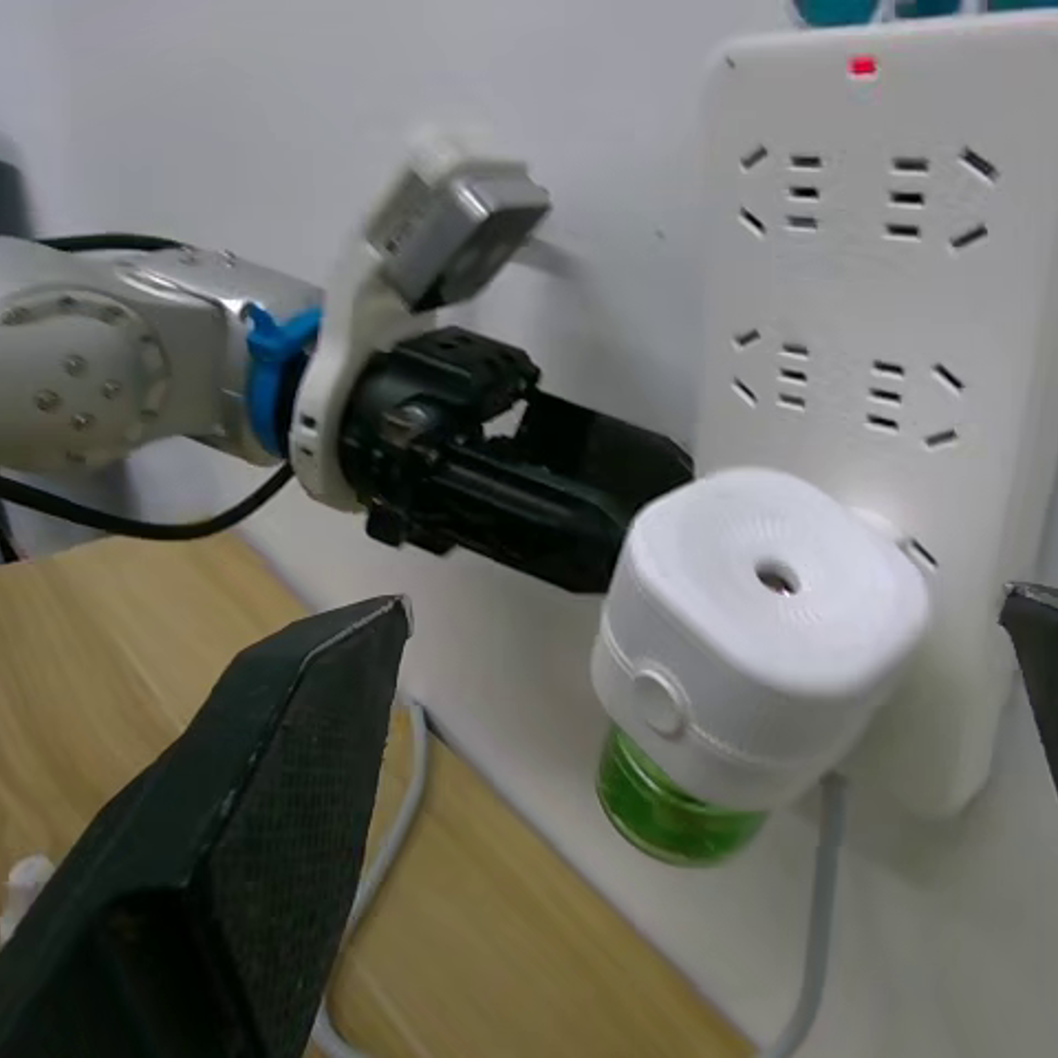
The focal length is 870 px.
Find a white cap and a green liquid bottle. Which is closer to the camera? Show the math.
White cap: pixel (763, 618), depth ≈ 15.4 cm
Green liquid bottle: pixel (675, 827), depth ≈ 18.2 cm
Depths: 15.4 < 18.2
Closer: white cap
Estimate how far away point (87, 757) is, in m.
0.44
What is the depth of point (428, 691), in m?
0.45
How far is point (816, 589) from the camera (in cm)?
16.3
